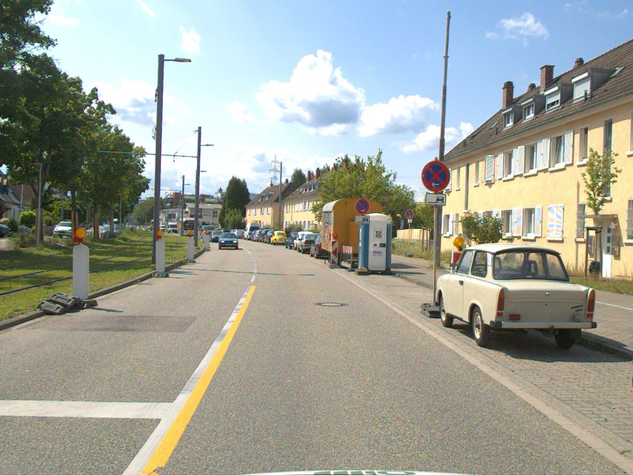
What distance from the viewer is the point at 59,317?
11.5 metres

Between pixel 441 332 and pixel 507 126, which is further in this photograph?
pixel 507 126

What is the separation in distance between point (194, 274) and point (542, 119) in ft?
58.0

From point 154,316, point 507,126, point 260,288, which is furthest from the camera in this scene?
point 507,126

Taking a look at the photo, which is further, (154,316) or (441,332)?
(154,316)

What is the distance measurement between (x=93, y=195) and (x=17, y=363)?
5502cm

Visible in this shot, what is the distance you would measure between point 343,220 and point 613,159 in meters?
12.5

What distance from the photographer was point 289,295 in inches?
645

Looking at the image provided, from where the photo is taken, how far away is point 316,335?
9915 mm

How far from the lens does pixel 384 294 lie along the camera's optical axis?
16772 mm

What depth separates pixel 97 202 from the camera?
6112cm

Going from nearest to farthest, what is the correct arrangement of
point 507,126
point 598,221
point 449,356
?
point 449,356 < point 598,221 < point 507,126

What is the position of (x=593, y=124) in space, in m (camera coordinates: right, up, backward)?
(10.74, 4.16, -24.51)

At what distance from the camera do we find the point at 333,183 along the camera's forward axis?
77613 millimetres

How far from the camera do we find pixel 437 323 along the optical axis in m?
11.3

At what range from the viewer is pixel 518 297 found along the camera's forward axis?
8.41 m

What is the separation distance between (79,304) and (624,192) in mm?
18436

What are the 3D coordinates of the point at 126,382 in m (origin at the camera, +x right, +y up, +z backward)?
(-1.96, -1.42, -6.62)

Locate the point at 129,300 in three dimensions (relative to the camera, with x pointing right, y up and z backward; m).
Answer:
(-4.22, -1.35, -14.52)

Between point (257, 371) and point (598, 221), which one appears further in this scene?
point (598, 221)

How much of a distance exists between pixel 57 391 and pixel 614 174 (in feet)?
71.4

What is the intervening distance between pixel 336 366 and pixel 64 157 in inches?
1536

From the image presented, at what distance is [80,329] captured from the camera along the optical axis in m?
10.1
